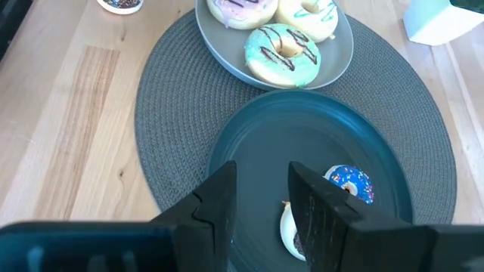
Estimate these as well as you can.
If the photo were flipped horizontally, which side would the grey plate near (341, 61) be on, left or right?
left
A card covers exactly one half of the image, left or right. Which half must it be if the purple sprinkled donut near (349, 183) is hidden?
right
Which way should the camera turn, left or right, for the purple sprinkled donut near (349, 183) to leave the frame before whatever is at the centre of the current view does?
left
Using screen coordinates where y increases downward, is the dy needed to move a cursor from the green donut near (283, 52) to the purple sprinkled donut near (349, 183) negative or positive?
positive
